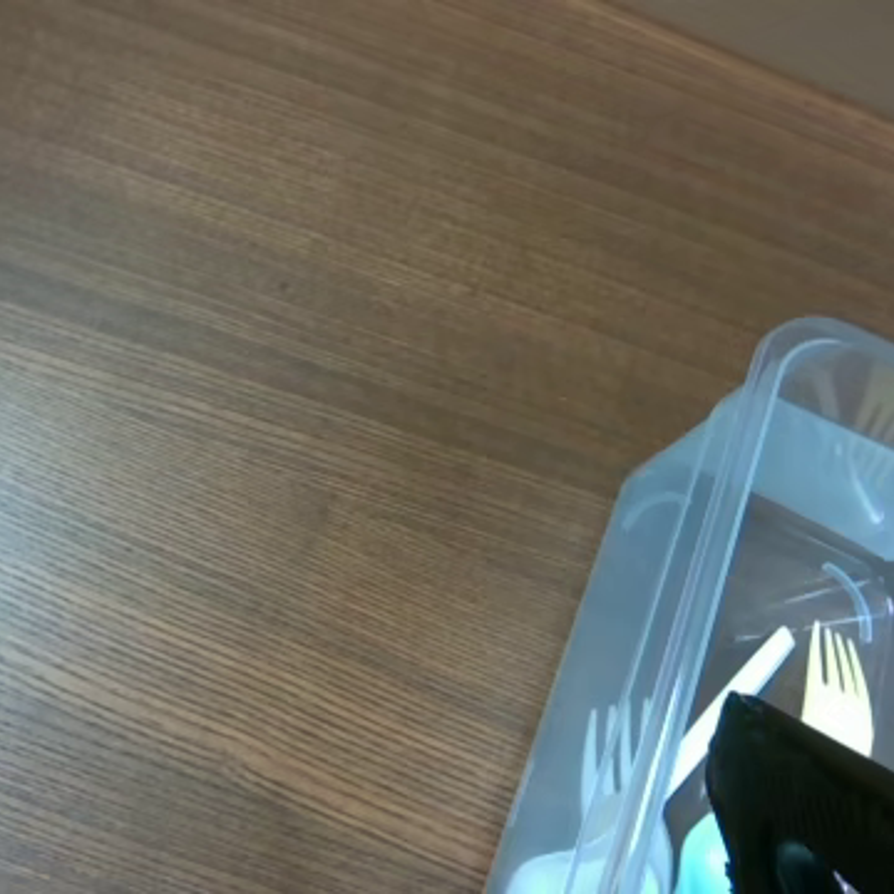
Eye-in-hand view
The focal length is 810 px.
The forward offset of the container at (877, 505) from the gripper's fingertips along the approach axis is 166mm.
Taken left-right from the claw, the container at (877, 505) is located 187mm right.
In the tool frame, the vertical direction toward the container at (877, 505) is down.
